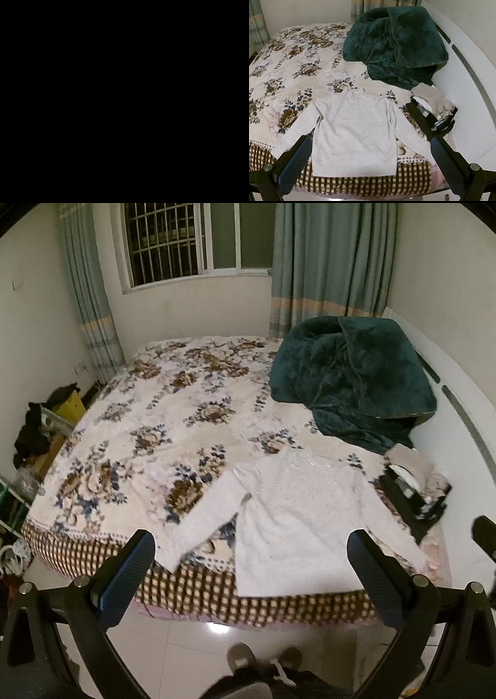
measured distance the bed at 281,68 to the spot at 314,17 ... 114.2 cm.
measured distance the white sweater at 353,135 to the spot at 403,49 ... 73.4 cm.
measured distance the spot at 386,50 to the spot at 433,83 ... 45.6 cm.
measured distance the spot at 330,17 to the spot at 449,194 ... 231.0 cm.
the bed at 281,68 to the white sweater at 353,135 depth separation ... 32.1 cm.
